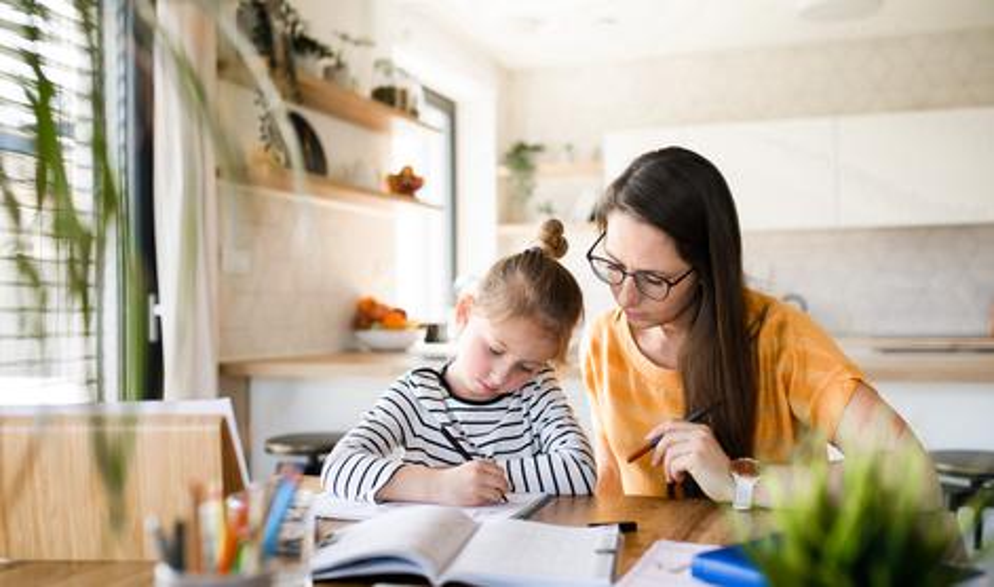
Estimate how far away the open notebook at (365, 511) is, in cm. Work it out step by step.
Opposite edges: (312, 508), (540, 508)
Real span ≈ 31.5 cm
Apparent span = 540 - 312 = 228 px
Focal length ≈ 1030 px
Depth = focal length * real span / apparent span = 1030 * 31.5 / 228 = 142.3 cm
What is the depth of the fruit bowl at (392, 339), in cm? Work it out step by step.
Opposite edges: (354, 338), (421, 339)
Real span ≈ 25.8 cm
Apparent span = sqrt((421 - 354)^2 + (339 - 338)^2) = 67 px
Depth = focal length * real span / apparent span = 1030 * 25.8 / 67 = 396.6 cm
